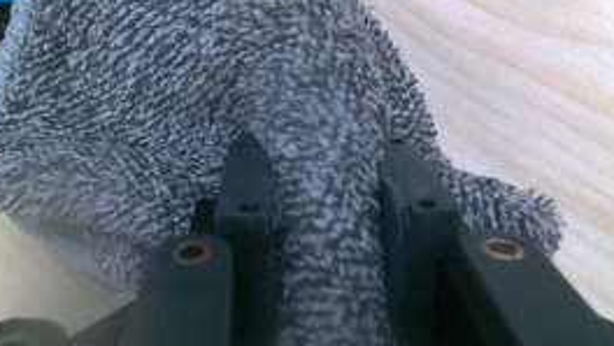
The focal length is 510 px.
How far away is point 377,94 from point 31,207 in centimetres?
6.2

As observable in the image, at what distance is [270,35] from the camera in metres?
0.086

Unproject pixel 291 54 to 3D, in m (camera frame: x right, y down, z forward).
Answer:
(-0.003, -0.020, 0.086)

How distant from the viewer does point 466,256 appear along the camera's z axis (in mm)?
66

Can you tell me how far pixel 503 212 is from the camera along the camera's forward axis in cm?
8.8

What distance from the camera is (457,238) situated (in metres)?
0.070

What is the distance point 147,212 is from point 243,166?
0.061ft

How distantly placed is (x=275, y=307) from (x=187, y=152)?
1.25 inches

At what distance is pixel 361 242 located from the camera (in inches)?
2.97

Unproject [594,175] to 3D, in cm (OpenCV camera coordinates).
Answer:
(8.1, 0.0, 14.9)

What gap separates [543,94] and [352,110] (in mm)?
93

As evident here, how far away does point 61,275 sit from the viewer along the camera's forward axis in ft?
0.456

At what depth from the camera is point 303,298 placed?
0.238 feet

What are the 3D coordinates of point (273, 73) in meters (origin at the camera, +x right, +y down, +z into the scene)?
(-0.006, -0.017, 0.085)

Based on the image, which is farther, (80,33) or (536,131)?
(536,131)

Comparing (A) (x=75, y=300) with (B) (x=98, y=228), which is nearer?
(B) (x=98, y=228)

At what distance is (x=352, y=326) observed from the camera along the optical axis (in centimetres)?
7.2

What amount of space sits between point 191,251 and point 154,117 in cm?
3.2

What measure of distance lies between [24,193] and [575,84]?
0.151 meters

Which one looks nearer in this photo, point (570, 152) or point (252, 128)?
point (252, 128)

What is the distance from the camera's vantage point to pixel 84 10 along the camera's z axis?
3.31 inches
